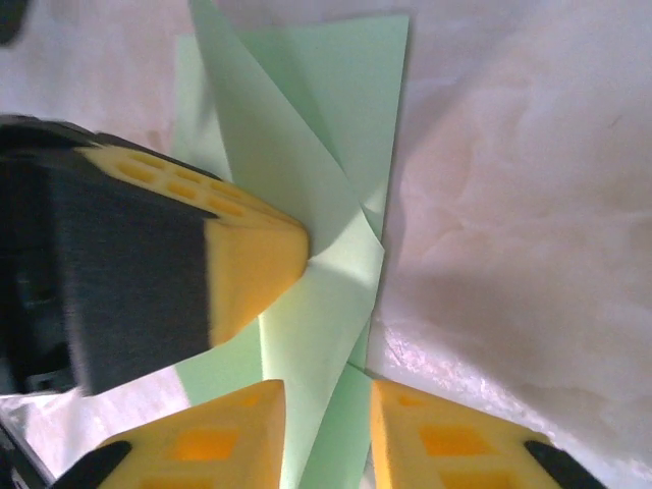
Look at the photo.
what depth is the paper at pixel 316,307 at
0.130 m

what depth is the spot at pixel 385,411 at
0.075 m

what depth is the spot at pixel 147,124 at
0.169 m

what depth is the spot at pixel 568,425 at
0.092 m

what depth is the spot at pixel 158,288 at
0.094 m

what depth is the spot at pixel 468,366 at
0.104 m

